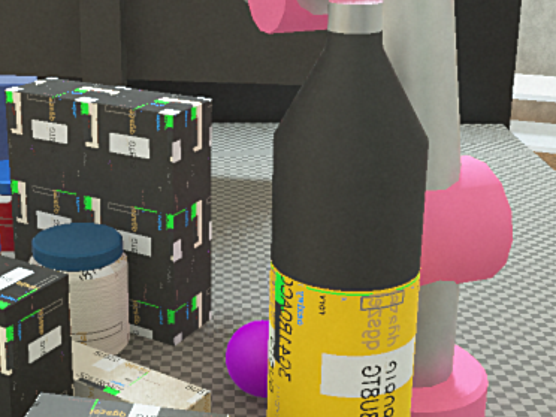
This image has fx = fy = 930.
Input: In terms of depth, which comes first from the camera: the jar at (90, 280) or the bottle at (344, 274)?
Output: The bottle.
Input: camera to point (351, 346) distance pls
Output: 54.8 cm.
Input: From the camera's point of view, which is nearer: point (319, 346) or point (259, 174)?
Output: Point (319, 346).
